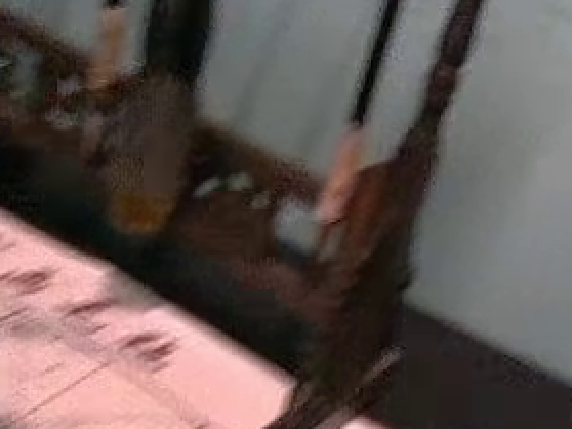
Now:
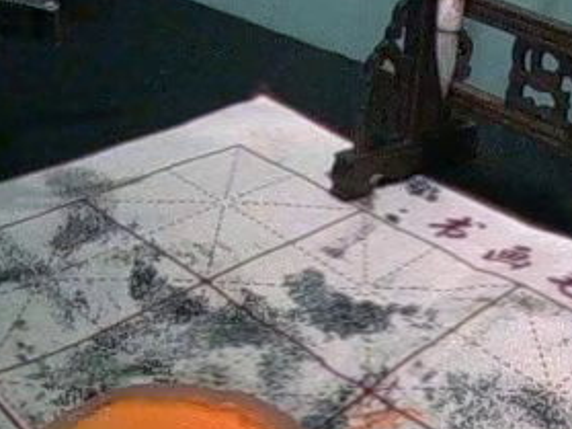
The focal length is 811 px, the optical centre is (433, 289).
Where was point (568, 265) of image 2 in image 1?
[88, 291]
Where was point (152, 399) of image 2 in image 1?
out of view
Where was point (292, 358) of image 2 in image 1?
out of view
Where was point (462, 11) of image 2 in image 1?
out of view
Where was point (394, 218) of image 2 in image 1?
out of view
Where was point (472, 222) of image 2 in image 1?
out of view
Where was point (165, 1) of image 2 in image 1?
out of view
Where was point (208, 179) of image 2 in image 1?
out of view
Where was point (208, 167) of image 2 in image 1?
out of view
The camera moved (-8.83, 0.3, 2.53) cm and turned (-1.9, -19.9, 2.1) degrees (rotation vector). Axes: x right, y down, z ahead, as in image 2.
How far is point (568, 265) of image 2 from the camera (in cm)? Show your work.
Match in image 1: (88, 291)
Lens distortion: small
Without the rotation = (88, 291) rotated by (1.9, 19.9, -2.1) degrees = (388, 271)
Parallax in x = 388 - 568 = -180 px
Pixels from centre = 388 - 433 = -45 px
Depth = (focal length * move right - pixels from centre * move ahead) / parallax = (811 * (-8.83) - (-45) * 2.53) / (-180) = (-7161.13 - (-113.85)) / (-180) = -7047.28 / (-180) = 39.2 cm
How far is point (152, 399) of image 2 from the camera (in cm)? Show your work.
Match in image 1: out of view, so can't triangulate
Depth by eye: about 26.8 cm
